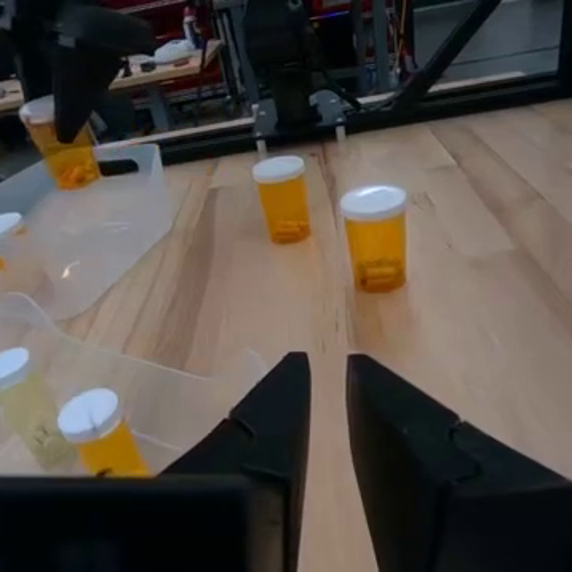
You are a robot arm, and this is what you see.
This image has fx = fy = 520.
**Question:** How far must the arm move sideways so the gripper is aligned with the white cap at pixel 374,202 in cm?
**Answer:** right 4.8

**Question:** How far is the white cap at pixel 374,202 in front of your fingers, counting only the gripper's forward direction in cm? Leave out the unit.
**Answer:** 25.7

